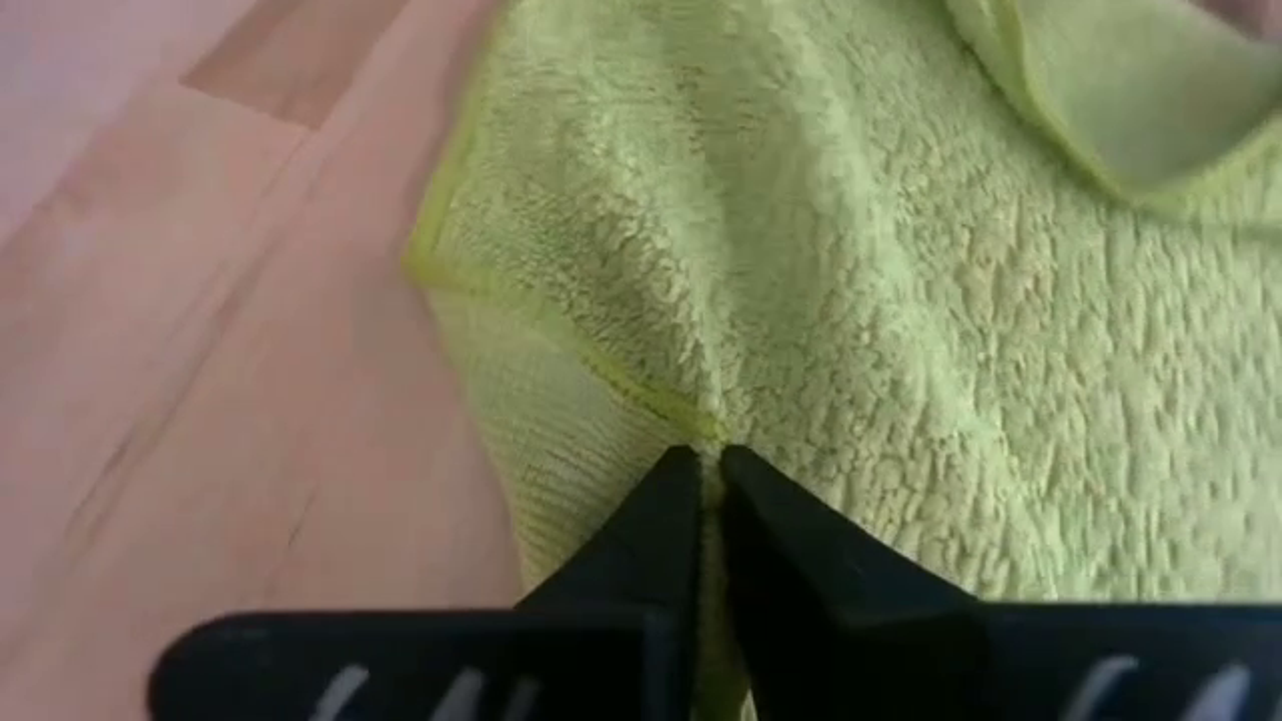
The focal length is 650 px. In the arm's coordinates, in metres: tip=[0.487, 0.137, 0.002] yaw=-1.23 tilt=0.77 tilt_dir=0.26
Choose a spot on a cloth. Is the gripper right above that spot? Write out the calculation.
Cloth: pixel (690, 433)
Spot straight below the gripper: (706, 473)
Gap right in the image ≈ -0.003 m
Gap up in the image ≈ 0.006 m
Image right, in the arm's axes = (cos(yaw), sin(yaw)) = (cos(-1.23), sin(-1.23)) = (0.334, -0.942)
Image up, in the arm's axes = (-sin(yaw), cos(yaw)) = (0.942, 0.334)
Move = gap right × image right + gap up × image up = -0.003 × (0.334, -0.942) + 0.006 × (0.942, 0.334) = (0.005, 0.005) m
Target = tip + move = (0.487, 0.137) + (0.005, 0.005) = (0.492, 0.142) m
Distance to move = √(0.005² + 0.005²) = 0.007 m
Lined up (within 0.02 m)? 0.007 < 0.02, so yes
